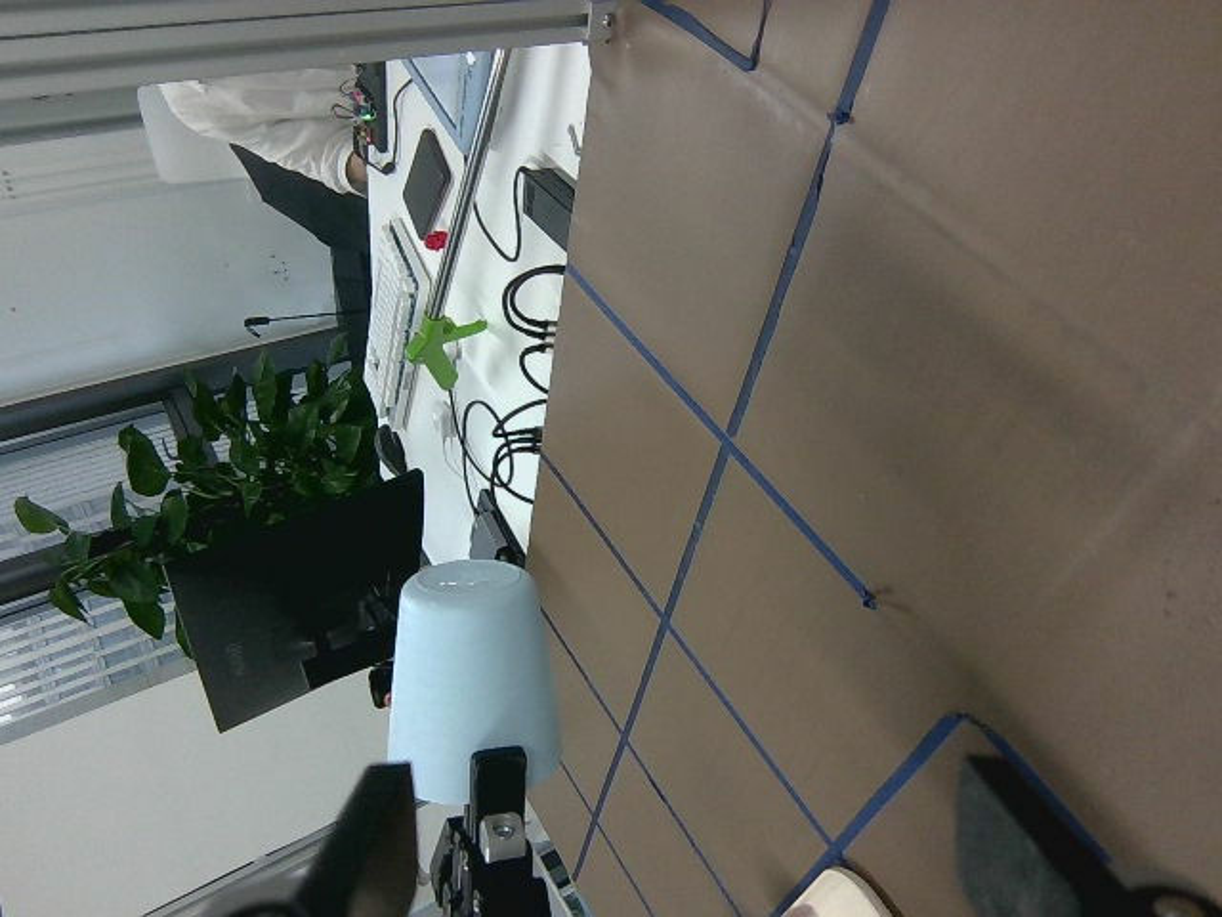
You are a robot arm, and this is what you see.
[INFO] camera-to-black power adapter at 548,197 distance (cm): 86.3
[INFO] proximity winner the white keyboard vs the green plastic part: green plastic part
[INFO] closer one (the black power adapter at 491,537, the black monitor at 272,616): black monitor
